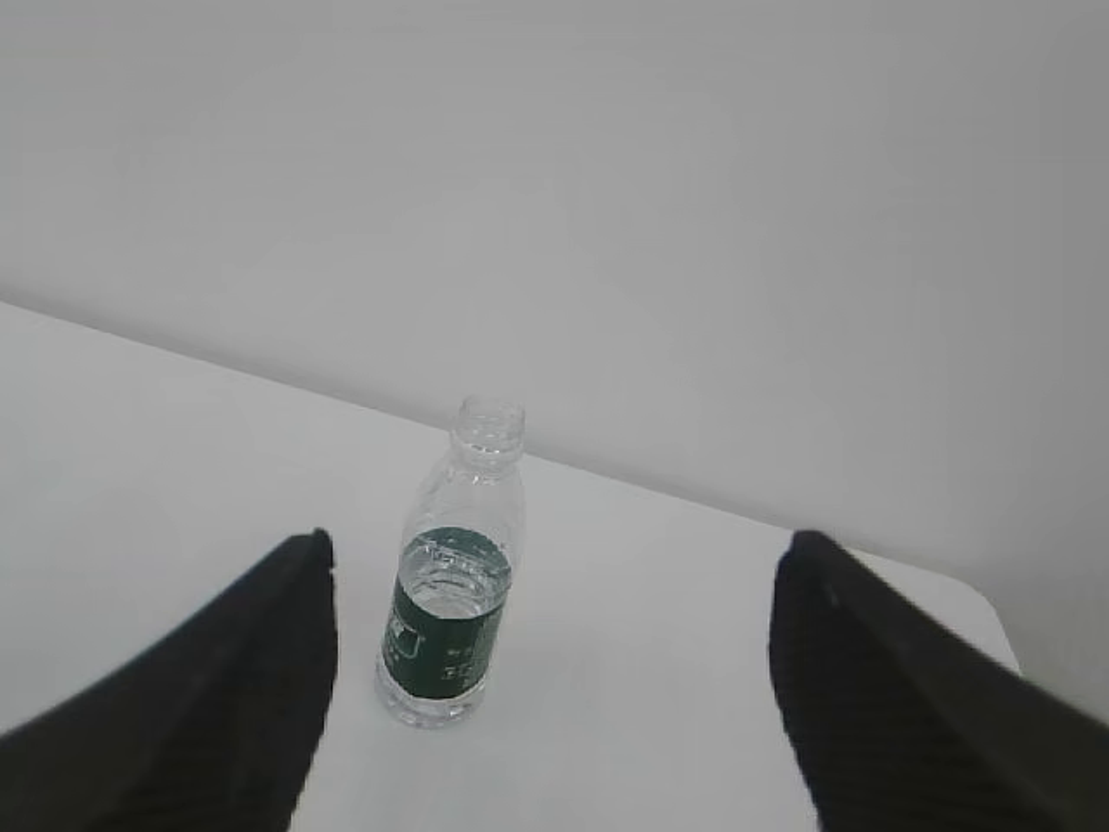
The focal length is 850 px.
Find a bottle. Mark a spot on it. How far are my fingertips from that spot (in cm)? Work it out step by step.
Where the fingertips would meet: pixel (550, 563), depth ~ 12.1 cm
Bottle: pixel (463, 529), depth ~ 38.6 cm
Forward = object depth - fingertip depth = 38.6 - 12.1 = 26.5 cm
Right of the fingertips ~ -4.2 cm
Down from the fingertips ~ 4.0 cm
Straight-line distance = sqrt(forward**2 + right**2 + down**2) = sqrt(26.5**2 + (-4.2)**2 + 4.0**2) = 27.1 cm
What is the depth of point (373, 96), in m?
0.553
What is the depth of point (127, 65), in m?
0.567
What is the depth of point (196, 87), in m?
0.568
